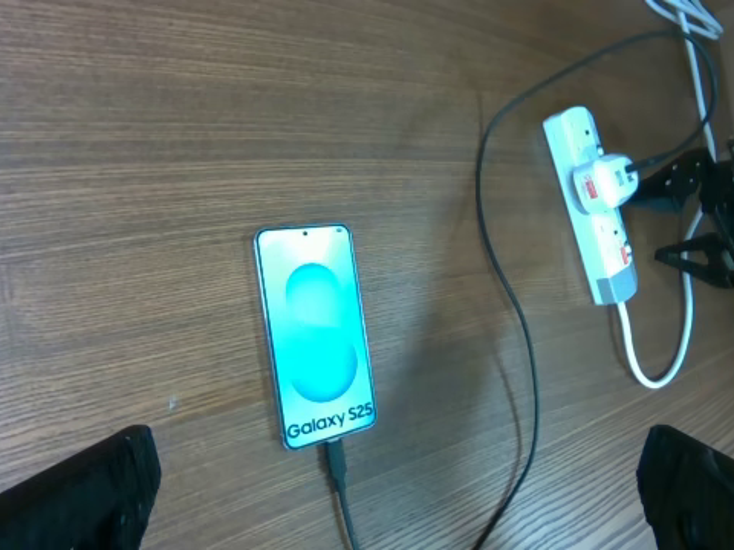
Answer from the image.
Prompt: how far away is the surface at <617, 368> from the camera in this shot
A. 4.5 in B. 9.6 in C. 20.3 in
Response: C. 20.3 in

Prompt: Order the surface at <617, 49> and the surface at <428, 81> by distance to the camera: which is closest?
A. the surface at <617, 49> B. the surface at <428, 81>
Response: B. the surface at <428, 81>

Prompt: Depth difference? the surface at <652, 142> vs. the surface at <172, 103>.
A. 11.2 in B. 22.5 in
Response: A. 11.2 in

Prompt: Depth to the surface at <190, 292>, please.
A. 12.2 in B. 7.2 in
Response: A. 12.2 in

Prompt: How far apart are the surface at <652, 142> and the surface at <428, 81> in real space, point to point?
A. 27.8 in B. 7.0 in C. 13.9 in D. 55.4 in
Response: C. 13.9 in

Prompt: 26 in — is the surface at <392, 260> closer than that to the camera?
A. Yes B. No
Response: A. Yes

